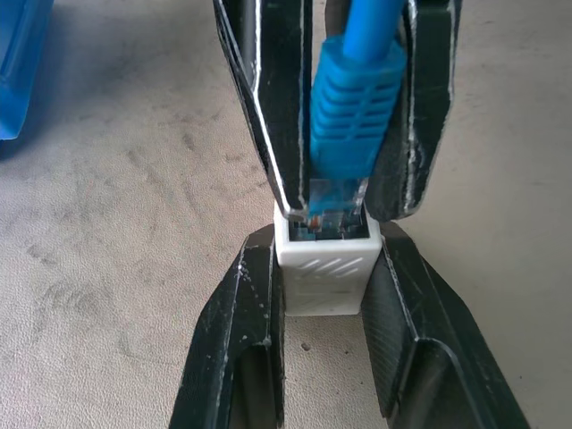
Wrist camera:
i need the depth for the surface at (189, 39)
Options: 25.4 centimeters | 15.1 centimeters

15.1 centimeters

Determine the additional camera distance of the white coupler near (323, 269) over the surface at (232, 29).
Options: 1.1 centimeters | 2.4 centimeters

2.4 centimeters

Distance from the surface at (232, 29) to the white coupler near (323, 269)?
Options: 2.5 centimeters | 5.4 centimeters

5.4 centimeters

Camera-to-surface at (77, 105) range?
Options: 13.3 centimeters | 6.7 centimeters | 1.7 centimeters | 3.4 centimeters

13.3 centimeters

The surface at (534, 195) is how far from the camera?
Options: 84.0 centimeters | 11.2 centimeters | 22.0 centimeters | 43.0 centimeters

11.2 centimeters

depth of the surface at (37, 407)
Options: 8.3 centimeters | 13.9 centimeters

8.3 centimeters

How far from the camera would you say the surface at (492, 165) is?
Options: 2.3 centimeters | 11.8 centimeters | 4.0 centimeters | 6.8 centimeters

11.8 centimeters

